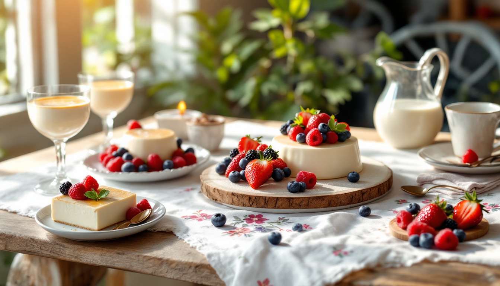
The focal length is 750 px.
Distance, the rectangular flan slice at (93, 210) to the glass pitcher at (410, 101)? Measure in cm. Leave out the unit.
63

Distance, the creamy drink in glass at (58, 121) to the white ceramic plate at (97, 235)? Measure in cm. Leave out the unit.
24

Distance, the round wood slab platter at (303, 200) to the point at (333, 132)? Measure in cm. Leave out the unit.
14

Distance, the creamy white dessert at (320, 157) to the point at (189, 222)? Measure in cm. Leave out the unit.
21

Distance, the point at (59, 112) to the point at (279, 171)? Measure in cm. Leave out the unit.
32

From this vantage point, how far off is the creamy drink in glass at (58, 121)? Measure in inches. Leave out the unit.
42

